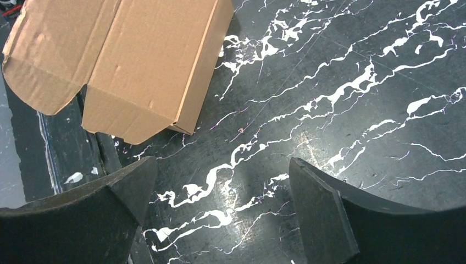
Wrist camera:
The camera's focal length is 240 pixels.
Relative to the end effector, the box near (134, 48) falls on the left.
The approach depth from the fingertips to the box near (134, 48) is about 11 centimeters.
